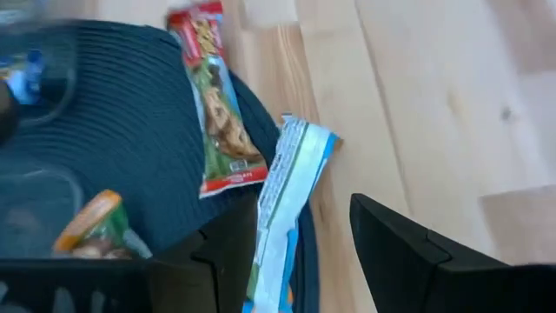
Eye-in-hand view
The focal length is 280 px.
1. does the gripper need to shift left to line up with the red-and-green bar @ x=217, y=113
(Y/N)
Y.
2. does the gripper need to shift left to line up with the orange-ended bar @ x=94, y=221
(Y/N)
Y.
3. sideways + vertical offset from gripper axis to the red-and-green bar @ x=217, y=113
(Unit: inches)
1.9 in left and 0.9 in up.
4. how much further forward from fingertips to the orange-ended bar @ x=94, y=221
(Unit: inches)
1.6 in.
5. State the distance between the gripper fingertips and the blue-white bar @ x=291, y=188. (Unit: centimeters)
4.2 cm.
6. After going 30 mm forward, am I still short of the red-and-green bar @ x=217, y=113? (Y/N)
Y.
